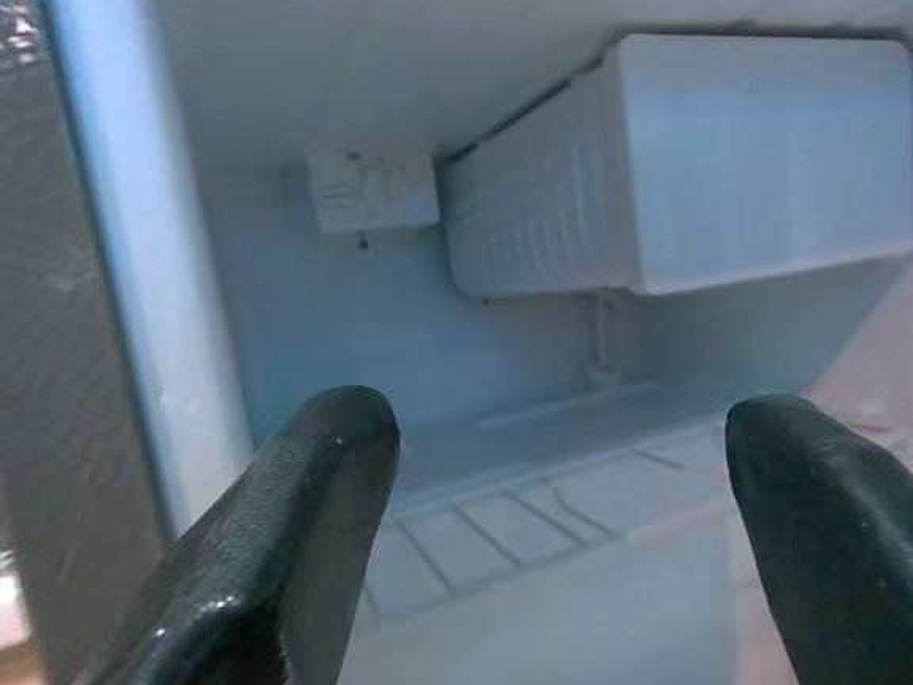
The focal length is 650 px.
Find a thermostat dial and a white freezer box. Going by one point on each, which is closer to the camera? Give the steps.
Thermostat dial: pixel (373, 191), depth ≈ 42.5 cm
White freezer box: pixel (698, 162), depth ≈ 28.8 cm
Compare the depths: 28.8 < 42.5
Closer to the camera: white freezer box
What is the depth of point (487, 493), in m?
0.372
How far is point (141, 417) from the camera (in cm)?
11.4
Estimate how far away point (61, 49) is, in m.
0.109
